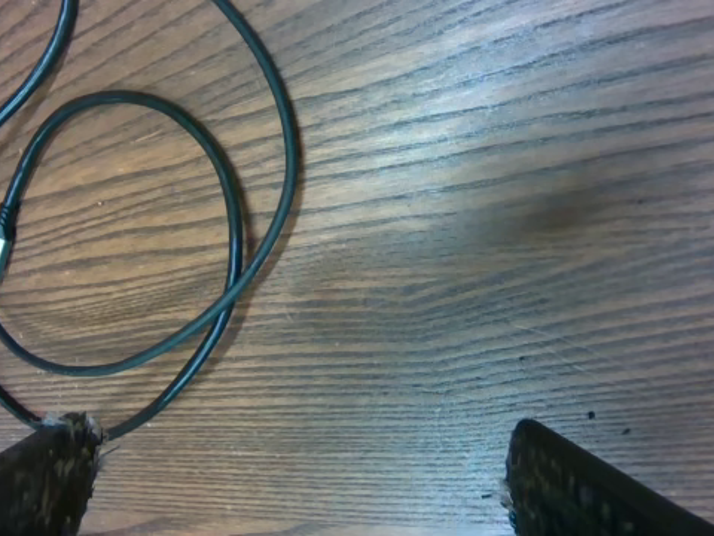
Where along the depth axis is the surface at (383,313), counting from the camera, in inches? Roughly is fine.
The surface at (383,313) sits about 7in away.
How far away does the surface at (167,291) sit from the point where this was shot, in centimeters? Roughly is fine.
19cm, roughly.
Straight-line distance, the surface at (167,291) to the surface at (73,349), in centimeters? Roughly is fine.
Around 6cm, point to point.
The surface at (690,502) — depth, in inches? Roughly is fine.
The surface at (690,502) sits about 6in away.
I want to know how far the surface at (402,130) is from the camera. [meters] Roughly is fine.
0.15m or so.
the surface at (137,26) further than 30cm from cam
No.
